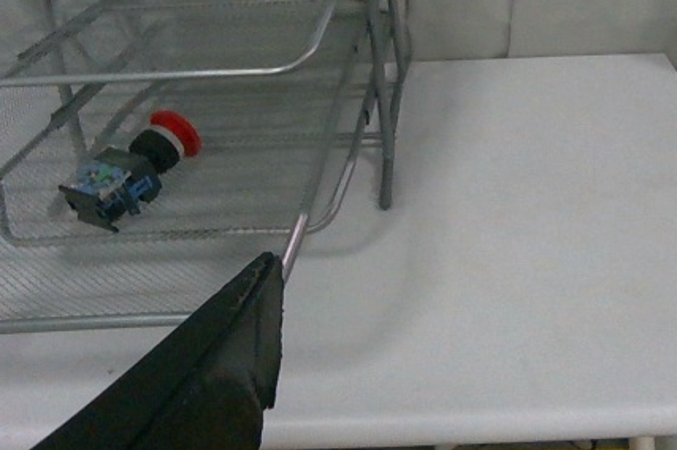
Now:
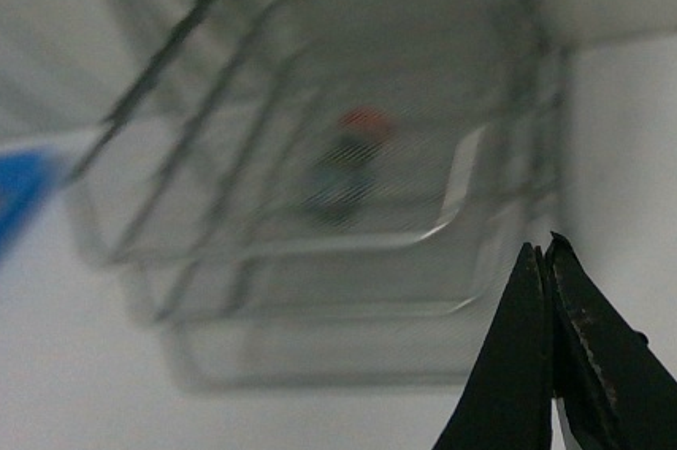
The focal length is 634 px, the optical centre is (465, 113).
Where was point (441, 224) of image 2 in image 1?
[296, 61]
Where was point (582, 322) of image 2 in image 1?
on the gripper
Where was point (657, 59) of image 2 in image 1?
[474, 72]
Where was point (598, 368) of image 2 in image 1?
on the gripper
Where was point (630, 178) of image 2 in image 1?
[442, 140]
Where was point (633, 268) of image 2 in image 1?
[437, 194]
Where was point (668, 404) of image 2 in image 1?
on the gripper
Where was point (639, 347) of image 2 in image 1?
on the gripper
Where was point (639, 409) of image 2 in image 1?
on the gripper
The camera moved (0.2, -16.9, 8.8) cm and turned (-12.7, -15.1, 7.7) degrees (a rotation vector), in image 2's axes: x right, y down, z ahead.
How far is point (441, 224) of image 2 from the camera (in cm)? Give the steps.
Same point in image 1: (296, 61)
Lens distortion: small
Without the rotation = (296, 61) rotated by (12.7, 15.1, -7.7) degrees = (449, -69)
Parallax in y = -69 − 224 = -293 px
Pixels from centre = -69 − 113 = -182 px
Depth = (focal length × move down − pixels from centre × move ahead) / parallax = (634 × (-16.9) − (-182) × 8.8) / (-293) = (-10714.6 − (-1601.6)) / (-293) = -9113 / (-293) = 31.1 cm
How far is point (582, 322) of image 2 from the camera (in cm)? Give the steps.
Same point in image 1: it moves with the camera, so can't triangulate
Estimated depth ≈ 7.8 cm
